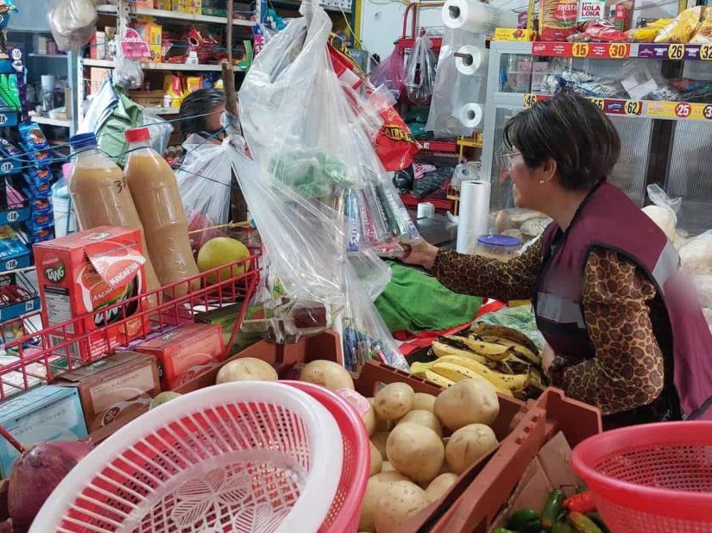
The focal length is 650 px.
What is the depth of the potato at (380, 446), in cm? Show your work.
Endpoints: (385, 432), (383, 460)
Actual size ~ 5.3 cm
Size in the image = sqrt((385 - 383)**2 + (460 - 432)**2) = 28 px
Distance from the camera = focal length * actual size / size in the image = 650 * 5.3 / 28 = 123.0 cm
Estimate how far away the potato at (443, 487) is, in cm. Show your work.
Endpoints: (454, 473), (428, 500)
Actual size ~ 6.0 cm
Size in the image = sqrt((454 - 428)**2 + (500 - 473)**2) = 37 px
Distance from the camera = focal length * actual size / size in the image = 650 * 6.0 / 37 = 105.4 cm
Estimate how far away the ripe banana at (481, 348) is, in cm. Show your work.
Endpoints: (444, 338), (509, 352)
Actual size ~ 21.6 cm
Size in the image = sqrt((509 - 444)**2 + (352 - 338)**2) = 66 px
Distance from the camera = focal length * actual size / size in the image = 650 * 21.6 / 66 = 212.7 cm
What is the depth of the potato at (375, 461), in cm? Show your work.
Endpoints: (372, 441), (372, 476)
Actual size ~ 6.0 cm
Size in the image = 476 - 441 = 35 px
Distance from the camera = focal length * actual size / size in the image = 650 * 6.0 / 35 = 111.4 cm
